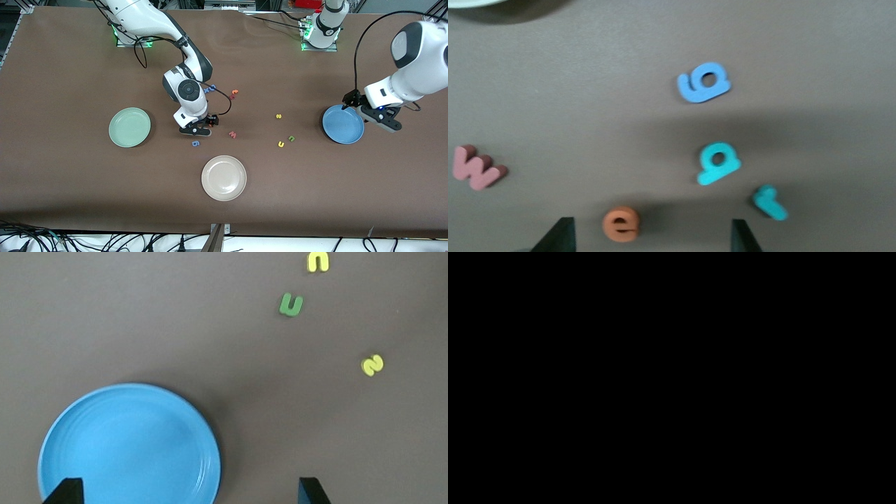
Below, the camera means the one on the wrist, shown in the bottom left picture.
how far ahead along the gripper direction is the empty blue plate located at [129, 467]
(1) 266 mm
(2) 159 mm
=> (1)
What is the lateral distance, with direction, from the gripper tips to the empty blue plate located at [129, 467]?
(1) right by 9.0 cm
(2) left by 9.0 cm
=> (2)
